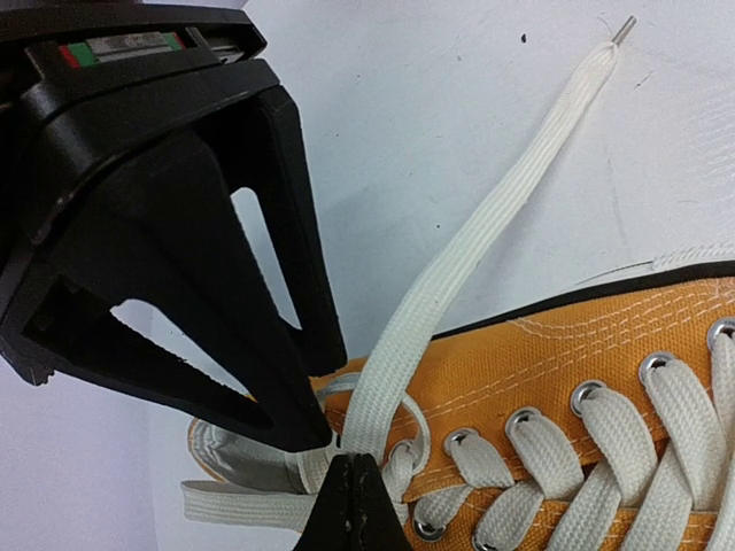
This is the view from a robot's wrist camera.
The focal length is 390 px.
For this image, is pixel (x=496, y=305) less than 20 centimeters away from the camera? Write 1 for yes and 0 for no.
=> 1
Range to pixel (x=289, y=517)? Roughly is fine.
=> 10 centimeters.
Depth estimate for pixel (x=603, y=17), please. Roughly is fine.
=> 11 centimeters.
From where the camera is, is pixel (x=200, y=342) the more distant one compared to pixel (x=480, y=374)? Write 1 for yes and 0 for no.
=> 0
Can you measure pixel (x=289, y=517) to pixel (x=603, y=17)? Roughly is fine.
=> 22 centimeters.
